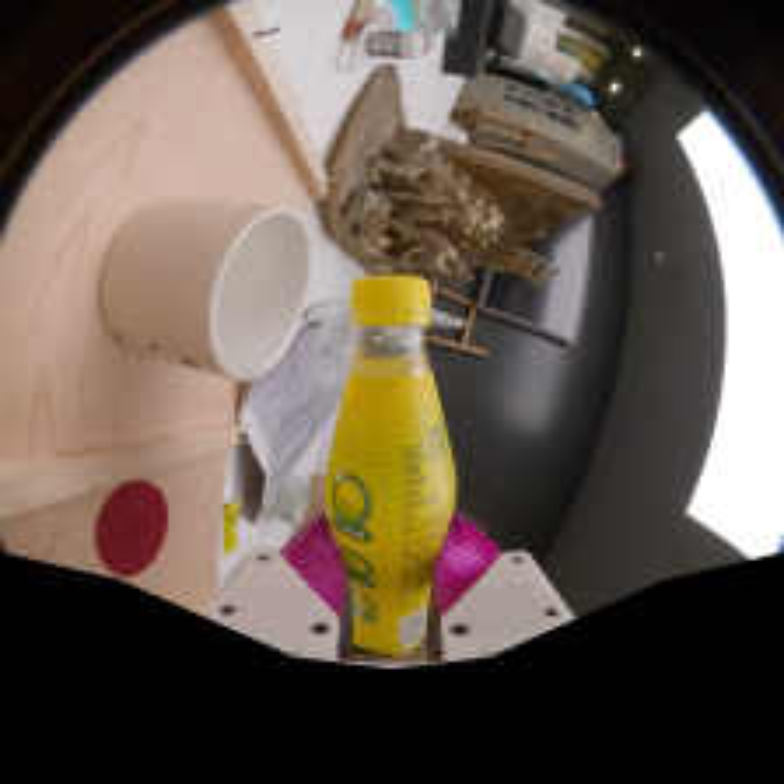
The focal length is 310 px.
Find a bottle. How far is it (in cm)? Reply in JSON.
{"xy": [390, 484], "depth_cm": 9.7}
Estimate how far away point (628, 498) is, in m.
1.693
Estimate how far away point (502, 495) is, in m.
2.459
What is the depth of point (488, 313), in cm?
223.2
